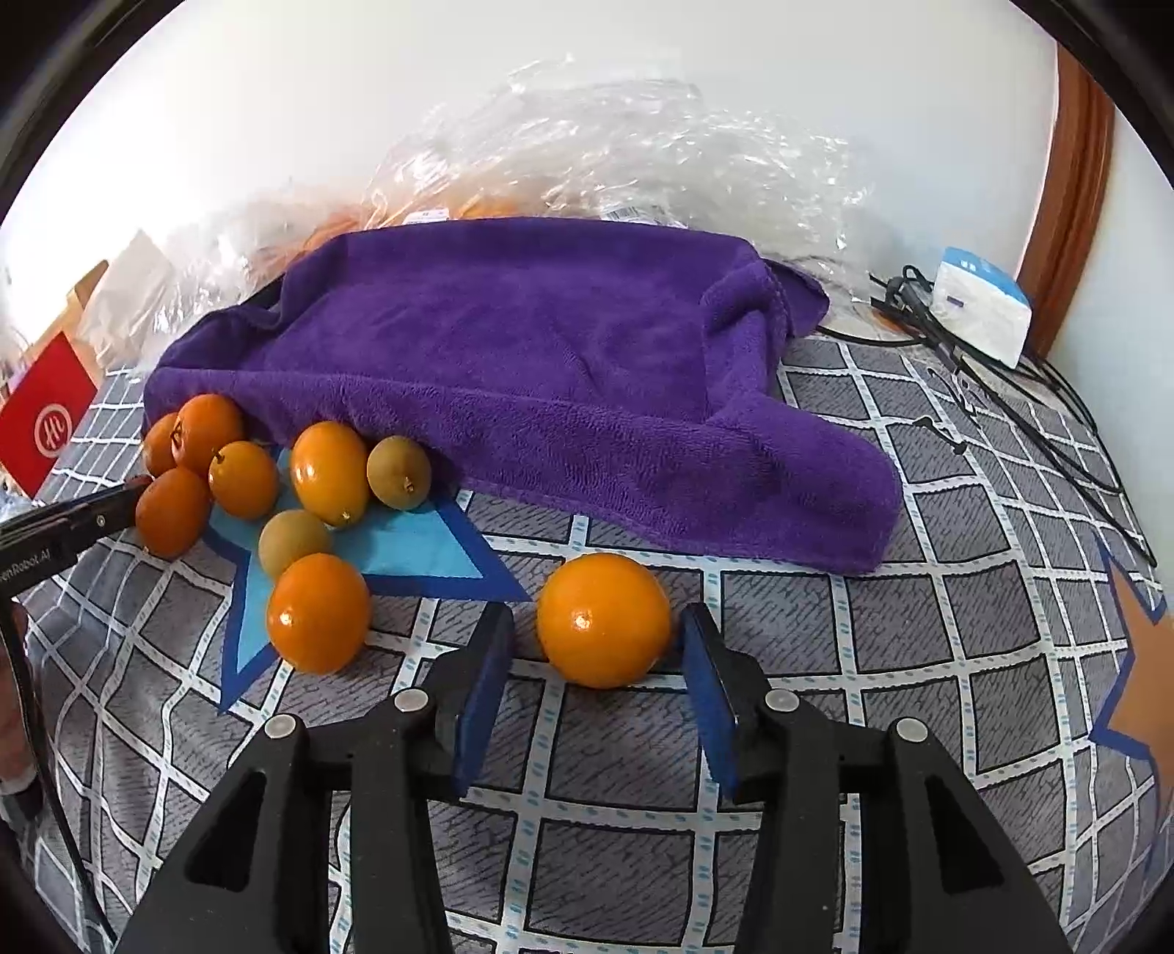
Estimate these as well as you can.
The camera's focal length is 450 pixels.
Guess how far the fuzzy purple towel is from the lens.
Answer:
19.9 centimeters
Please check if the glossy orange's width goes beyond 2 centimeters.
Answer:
yes
